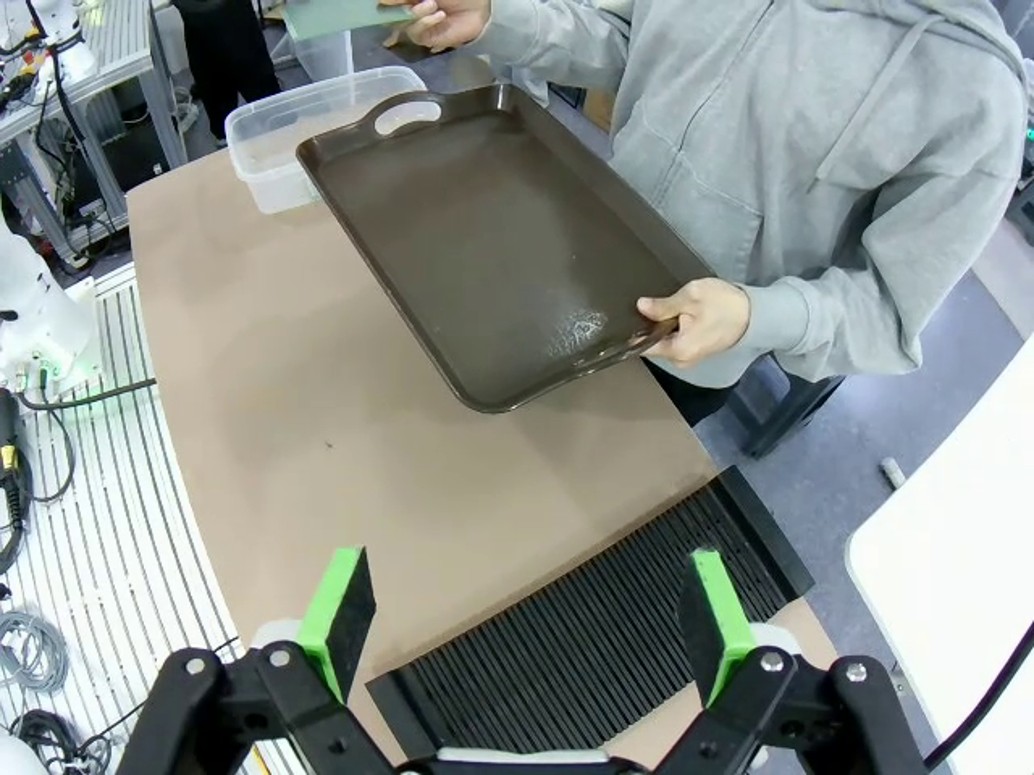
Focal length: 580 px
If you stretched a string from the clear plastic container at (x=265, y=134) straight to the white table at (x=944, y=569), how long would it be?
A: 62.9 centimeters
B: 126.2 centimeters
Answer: B: 126.2 centimeters
